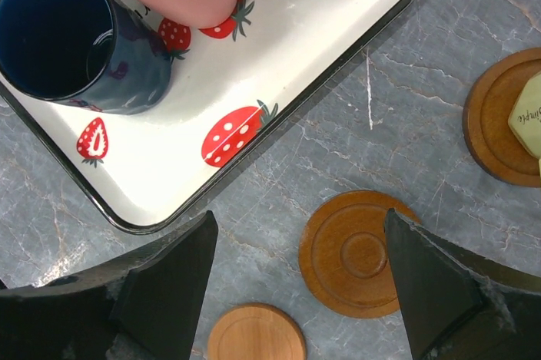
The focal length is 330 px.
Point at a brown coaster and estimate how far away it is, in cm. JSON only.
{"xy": [342, 253], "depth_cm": 28.5}
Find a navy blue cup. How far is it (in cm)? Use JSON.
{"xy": [81, 57], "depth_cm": 29.0}
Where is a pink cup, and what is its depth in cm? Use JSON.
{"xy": [200, 11], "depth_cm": 24.7}
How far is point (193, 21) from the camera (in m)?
0.258
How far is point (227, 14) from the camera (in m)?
0.277
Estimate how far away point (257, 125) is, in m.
0.287
